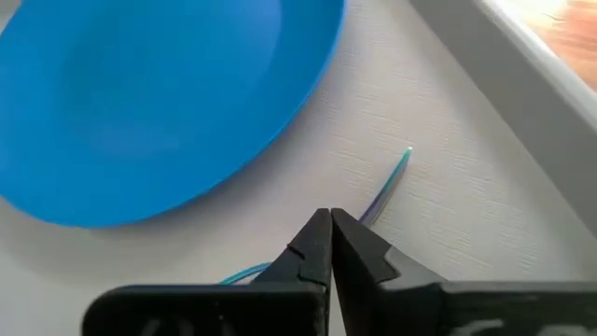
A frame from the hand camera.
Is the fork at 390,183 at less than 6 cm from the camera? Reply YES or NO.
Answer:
NO.
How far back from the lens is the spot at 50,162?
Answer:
17.6 cm.
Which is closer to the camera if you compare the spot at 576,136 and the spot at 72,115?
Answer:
It looks like the spot at 576,136 is nearer.
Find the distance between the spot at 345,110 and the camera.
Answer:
Maybe 15.3 cm.
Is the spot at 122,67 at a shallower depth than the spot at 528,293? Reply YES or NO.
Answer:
NO.
